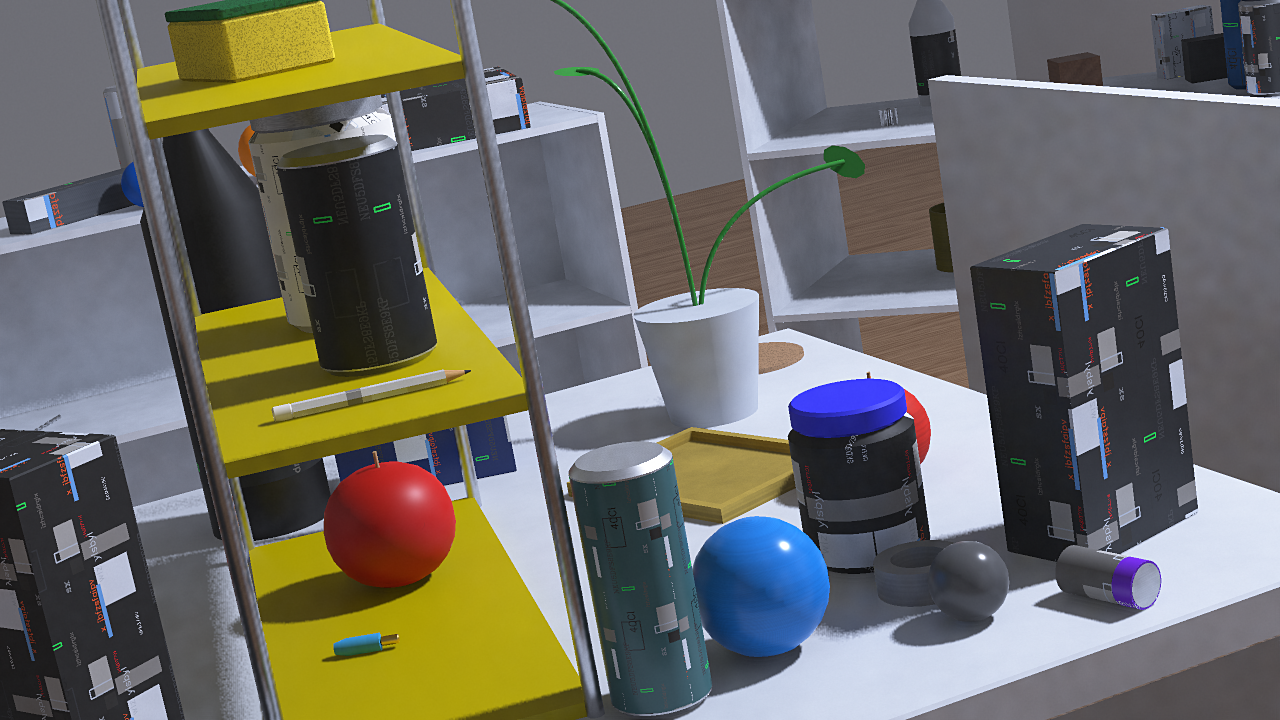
Depth estimate for the surface at x=1090, y=209, please. Report lengths in centimeters.
160.6 cm
Give the depth of the sponge @ x=248, y=39 relative to the camera. Report lengths in centimeters.
106.1 cm
Please report the distance between the lens and the surface at x=282, y=531. Report lengths in centimeters.
143.2 cm
